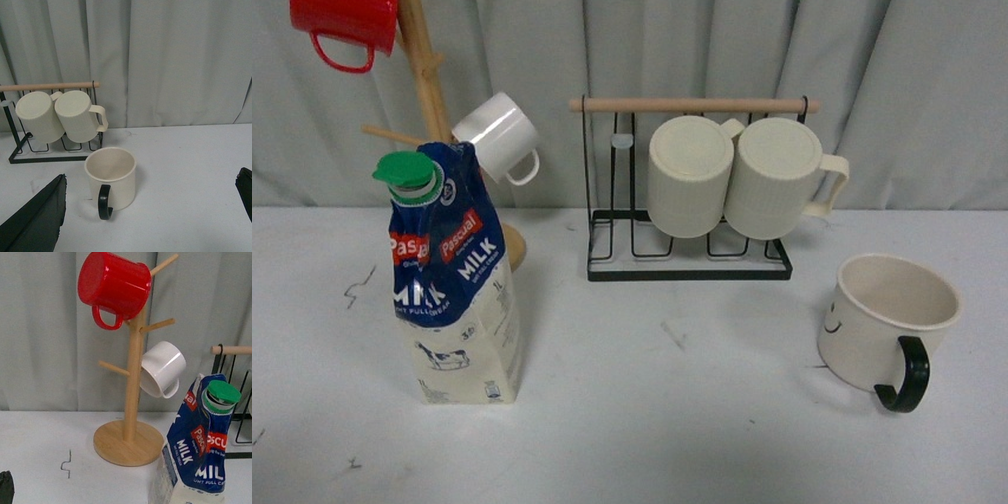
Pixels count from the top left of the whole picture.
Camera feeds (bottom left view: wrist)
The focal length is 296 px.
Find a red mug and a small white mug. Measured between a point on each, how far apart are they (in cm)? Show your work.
Red mug: pixel (114, 283), depth ≈ 34.7 cm
Small white mug: pixel (162, 369), depth ≈ 46.0 cm
Offset in the image plane ≈ 11.6 cm
Depth offset = 46.0 - 34.7 = 11.3 cm
Straight-line distance = √(offset in the image plane² + depth offset²) = √(11.6² + 11.3²) = 16.2 cm
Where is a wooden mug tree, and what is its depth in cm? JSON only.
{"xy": [130, 408], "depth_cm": 48.7}
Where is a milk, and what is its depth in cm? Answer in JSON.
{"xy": [193, 479], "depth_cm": 29.4}
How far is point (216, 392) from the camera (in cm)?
26.1
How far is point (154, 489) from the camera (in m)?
0.407
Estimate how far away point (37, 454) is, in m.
0.516
